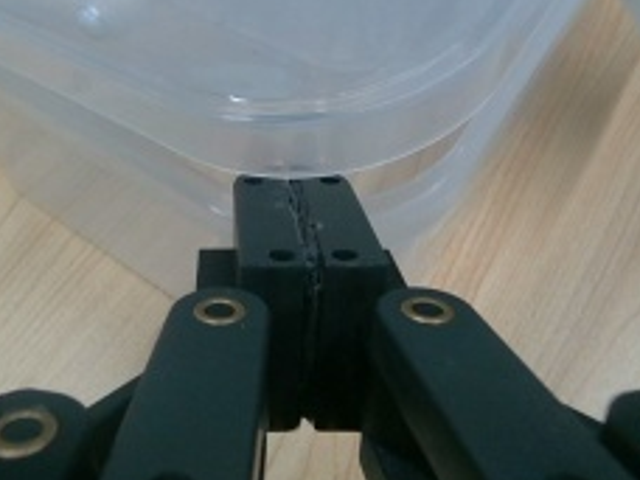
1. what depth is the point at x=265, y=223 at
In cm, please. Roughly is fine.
10 cm
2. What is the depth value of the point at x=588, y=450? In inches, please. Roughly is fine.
2 in
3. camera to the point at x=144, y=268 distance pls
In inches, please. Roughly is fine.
8 in
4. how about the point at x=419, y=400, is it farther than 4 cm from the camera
yes
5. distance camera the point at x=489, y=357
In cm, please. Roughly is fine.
7 cm
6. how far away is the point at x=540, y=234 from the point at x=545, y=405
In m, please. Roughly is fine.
0.17 m
